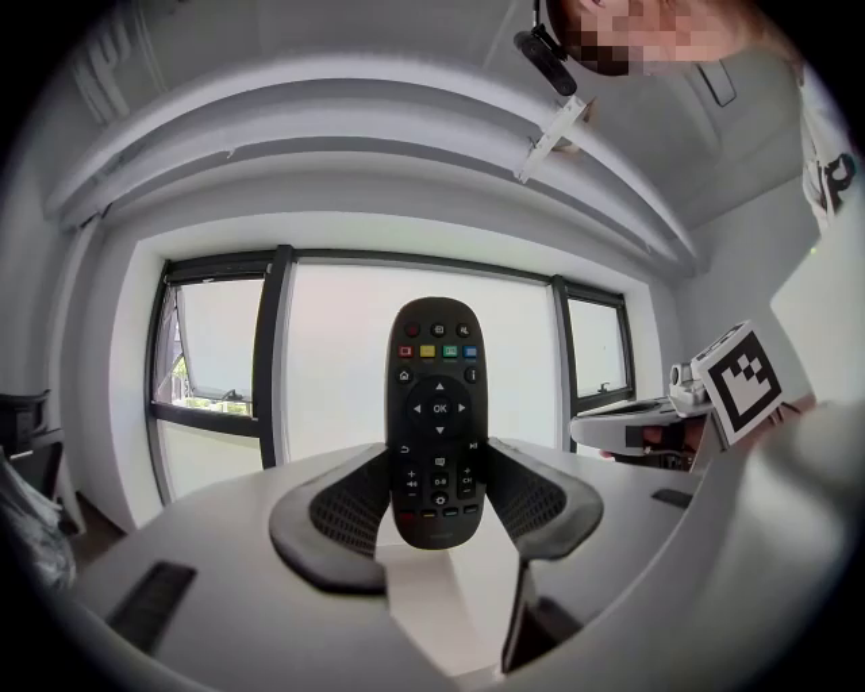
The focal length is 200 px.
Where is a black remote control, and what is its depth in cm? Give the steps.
Location: (437, 358)
Edge pixels: (387, 423), (487, 423)
Apparent size = 487 - 387 = 100 px
Real size ≈ 4.6 cm
Distance from the camera = focal length · real size / apparent size = 200 · 4.6 / 100 = 9.2 cm
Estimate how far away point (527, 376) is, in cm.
114.9
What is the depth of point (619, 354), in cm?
137.4
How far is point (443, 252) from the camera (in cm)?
100.7
